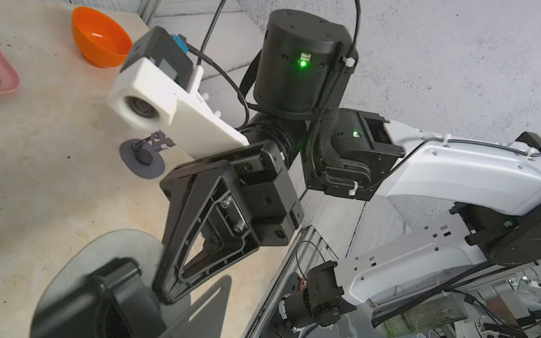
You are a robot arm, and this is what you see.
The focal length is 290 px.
- Does the spot at 234,186 appear deeper in the image than the spot at 449,249?
= no
- Does the spot at 279,21 appear deeper in the image than the spot at 5,324?
= no
- Does the spot at 40,4 appear deeper in the image than the spot at 429,266?
= yes
- Quick one: depth of the spot at 389,43? Give it in millimeters.
= 658
